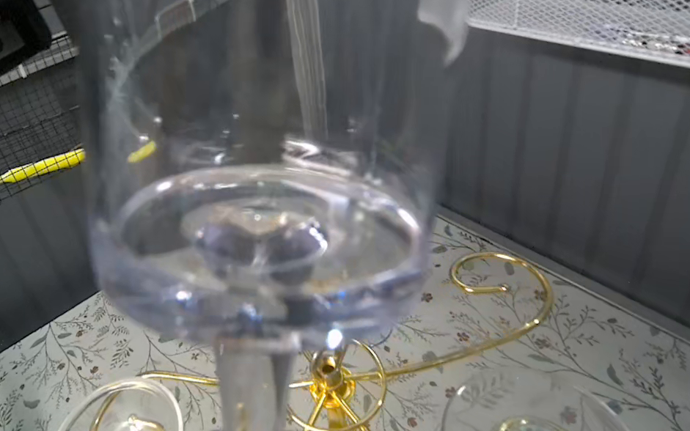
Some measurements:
1. How much distance separates the camera from the point at 26,215? In meters, please. Format: JSON
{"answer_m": 0.702}
2. Estimate how far from the lens the point at 619,156 is. In meters, please. Format: JSON
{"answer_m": 0.657}
3. Give me the range from the camera to the point at 526,332. In meters, please. Format: JSON
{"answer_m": 0.677}
